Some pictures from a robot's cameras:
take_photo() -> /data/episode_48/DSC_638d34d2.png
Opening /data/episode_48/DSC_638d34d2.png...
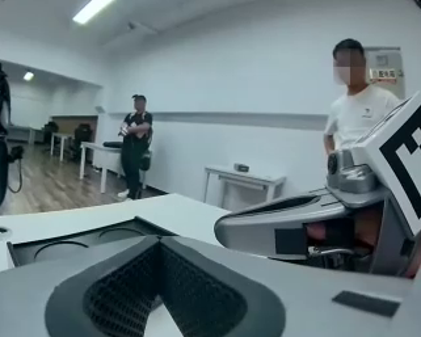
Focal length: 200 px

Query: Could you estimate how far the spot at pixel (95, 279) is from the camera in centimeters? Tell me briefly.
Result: Approximately 6 cm.
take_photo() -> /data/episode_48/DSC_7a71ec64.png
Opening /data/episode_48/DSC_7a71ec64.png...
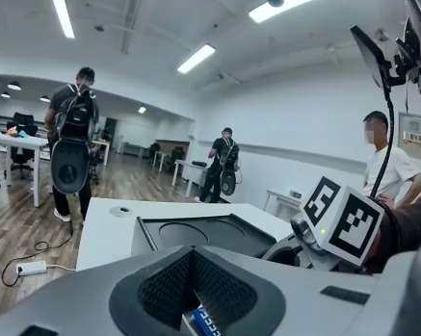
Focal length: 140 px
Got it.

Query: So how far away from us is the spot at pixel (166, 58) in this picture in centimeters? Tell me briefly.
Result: The camera is 315 cm from the spot at pixel (166, 58).
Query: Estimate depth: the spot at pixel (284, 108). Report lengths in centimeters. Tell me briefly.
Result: Estimated at 251 cm.
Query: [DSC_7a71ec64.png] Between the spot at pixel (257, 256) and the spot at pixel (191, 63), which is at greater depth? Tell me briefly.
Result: The spot at pixel (191, 63) is more distant.
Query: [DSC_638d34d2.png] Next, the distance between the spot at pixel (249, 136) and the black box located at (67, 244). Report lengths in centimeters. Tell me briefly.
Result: It comes to 249 cm.
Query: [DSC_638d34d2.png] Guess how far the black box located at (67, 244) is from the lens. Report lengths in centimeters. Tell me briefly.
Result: It's 24 cm away.
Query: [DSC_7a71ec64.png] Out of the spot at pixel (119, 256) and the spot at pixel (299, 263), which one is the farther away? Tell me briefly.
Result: The spot at pixel (119, 256) is farther.
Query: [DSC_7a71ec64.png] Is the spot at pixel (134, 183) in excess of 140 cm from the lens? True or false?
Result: True.
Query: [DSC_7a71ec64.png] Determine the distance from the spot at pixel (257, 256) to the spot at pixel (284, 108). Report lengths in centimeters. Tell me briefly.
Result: I get 292 cm.
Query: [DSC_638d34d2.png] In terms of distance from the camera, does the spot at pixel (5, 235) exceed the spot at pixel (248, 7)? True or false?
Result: False.
